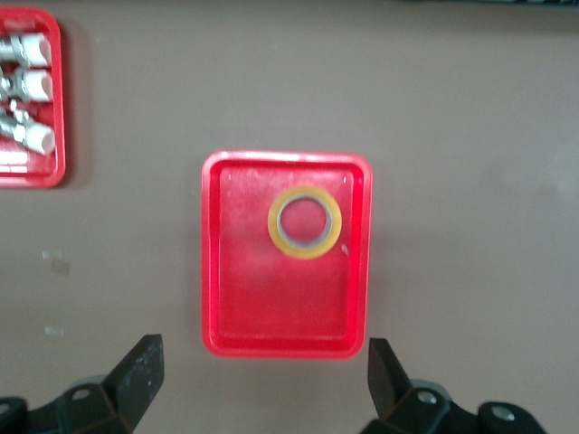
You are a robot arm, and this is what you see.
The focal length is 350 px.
The lateral correction needed for the tape at x=306, y=221 is to the right.
Ignoring sideways offset, the tray at x=271, y=307 is ahead of the fingertips along the tool axis by 41 centimeters.
